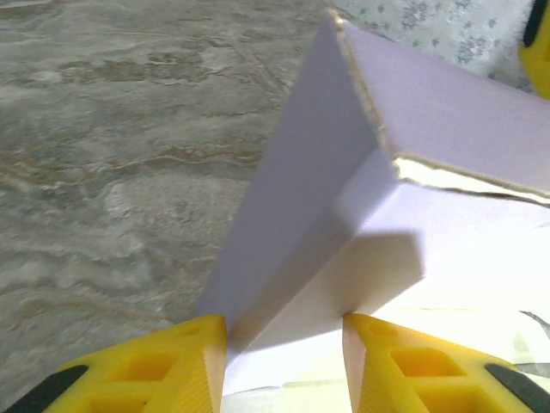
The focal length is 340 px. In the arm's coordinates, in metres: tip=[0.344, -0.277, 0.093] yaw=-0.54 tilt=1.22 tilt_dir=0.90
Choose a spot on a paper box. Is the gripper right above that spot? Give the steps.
Paper box: at (404, 172)
Spot straight below the gripper: (283, 334)
Gap right in the image ≈ -0.004 m
Gap up in the image ≈ -0.003 m
Image right, in the arm's axes = (cos(yaw), sin(yaw)) = (cos(-0.54), sin(-0.54)) = (0.858, -0.514)
Image up, in the arm's axes = (-sin(yaw), cos(yaw)) = (0.514, 0.858)
Move = gap right × image right + gap up × image up = -0.004 × (0.858, -0.514) + (-0.003) × (0.514, 0.858) = (-0.005, -0.001) m
Target = tip + move = (0.344, -0.277) + (-0.005, -0.001) = (0.339, -0.278) m
Distance to move = √((-0.005)² + (-0.001)²) = 0.005 m
Lined up (within 0.02 m)? 0.005 < 0.02, so yes
